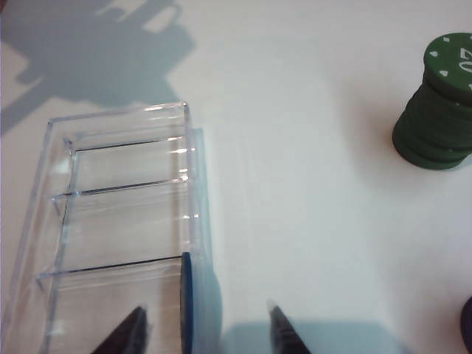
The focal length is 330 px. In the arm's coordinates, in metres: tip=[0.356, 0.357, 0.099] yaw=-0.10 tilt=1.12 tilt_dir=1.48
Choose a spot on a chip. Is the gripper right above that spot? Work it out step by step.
Chip: at (188, 310)
Going straight down, the gripper lands at: (221, 333)
Offset right in the picture ≈ -0.012 m
Offset up in the picture ≈ 0.006 m
Picture right, in the arm's axes = (cos(yaw), sin(yaw)) = (cos(-0.10), sin(-0.10)) = (0.995, -0.100)
Picture up, in the arm's axes = (-sin(yaw), cos(yaw)) = (0.100, 0.995)
Move = offset right × picture right + offset up × picture up = -0.012 × (0.995, -0.100) + 0.006 × (0.100, 0.995) = (-0.011, 0.007) m
New position = tip + move = (0.356, 0.357) + (-0.011, 0.007) = (0.345, 0.364) m
Distance to move = √((-0.011)² + 0.007²) = 0.013 m
Lined up (within 0.02 m)? 0.013 < 0.02, so yes
